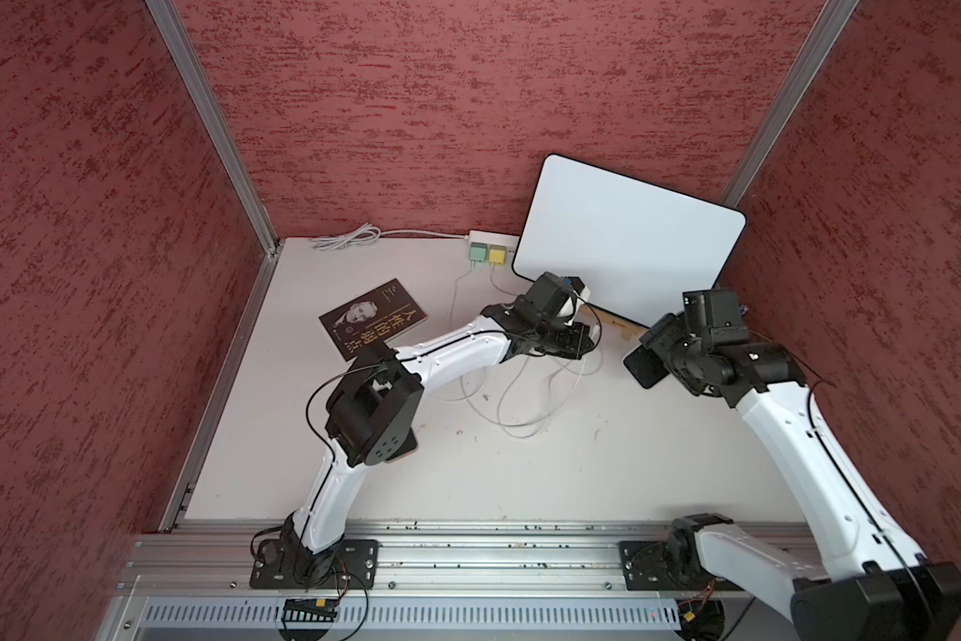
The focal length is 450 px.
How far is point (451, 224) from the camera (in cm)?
122.7
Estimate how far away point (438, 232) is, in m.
1.245
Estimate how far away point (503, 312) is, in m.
0.697
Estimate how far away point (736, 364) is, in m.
0.522
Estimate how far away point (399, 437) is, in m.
0.539
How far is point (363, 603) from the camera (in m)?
0.714
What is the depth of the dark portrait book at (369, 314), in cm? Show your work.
Real size ~ 20.8 cm
Endpoints: (329, 334), (409, 294)
Size in the image = sqrt((409 - 329)**2 + (334 - 294)**2) = 89 px
Distance = focal length * real size / size in the image = 450 * 20.8 / 89 = 105.2 cm
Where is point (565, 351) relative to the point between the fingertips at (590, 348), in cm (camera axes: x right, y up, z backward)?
-6.7, 0.6, 8.0
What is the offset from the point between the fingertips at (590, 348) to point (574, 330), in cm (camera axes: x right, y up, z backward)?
-5.1, 4.2, 8.1
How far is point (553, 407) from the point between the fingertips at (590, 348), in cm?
15.3
